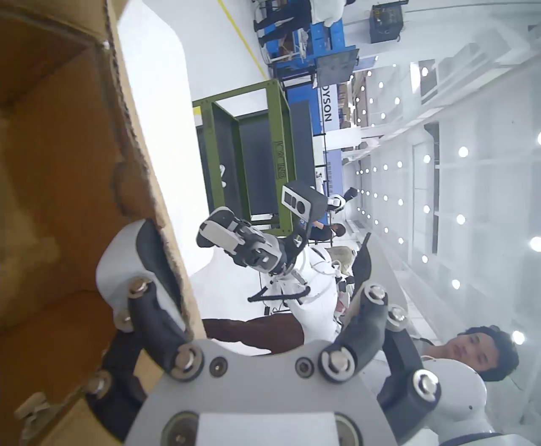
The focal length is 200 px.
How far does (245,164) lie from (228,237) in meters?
1.120

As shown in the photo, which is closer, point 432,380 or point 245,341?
point 432,380

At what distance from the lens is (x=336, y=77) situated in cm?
454.7

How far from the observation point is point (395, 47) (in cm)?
387.8

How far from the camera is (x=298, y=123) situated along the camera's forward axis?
50.13 inches

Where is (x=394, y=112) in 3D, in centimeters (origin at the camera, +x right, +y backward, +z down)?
(372.0, -552.2, -321.8)

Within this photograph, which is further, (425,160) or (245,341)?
(425,160)

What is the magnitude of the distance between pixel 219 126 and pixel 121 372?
1178mm

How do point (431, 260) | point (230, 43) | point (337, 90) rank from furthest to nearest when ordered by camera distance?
point (337, 90) → point (431, 260) → point (230, 43)

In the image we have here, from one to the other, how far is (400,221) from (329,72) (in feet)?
14.456

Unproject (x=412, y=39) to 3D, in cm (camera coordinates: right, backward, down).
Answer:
(298.2, -365.4, -373.9)

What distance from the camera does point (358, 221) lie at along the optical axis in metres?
6.484

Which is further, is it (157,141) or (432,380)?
(157,141)

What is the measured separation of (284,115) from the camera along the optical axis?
44.77 inches

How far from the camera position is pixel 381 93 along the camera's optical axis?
5.501 m

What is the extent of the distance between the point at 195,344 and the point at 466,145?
5.650 metres

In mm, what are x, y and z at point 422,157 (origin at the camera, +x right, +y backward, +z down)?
(4035, -4954, -1734)

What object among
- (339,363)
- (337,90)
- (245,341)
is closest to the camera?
(339,363)

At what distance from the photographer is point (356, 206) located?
20.912 ft

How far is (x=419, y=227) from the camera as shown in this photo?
5.073 metres

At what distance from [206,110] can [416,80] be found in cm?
619.0

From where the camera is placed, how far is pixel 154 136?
1.326 feet

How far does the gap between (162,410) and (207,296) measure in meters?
1.701
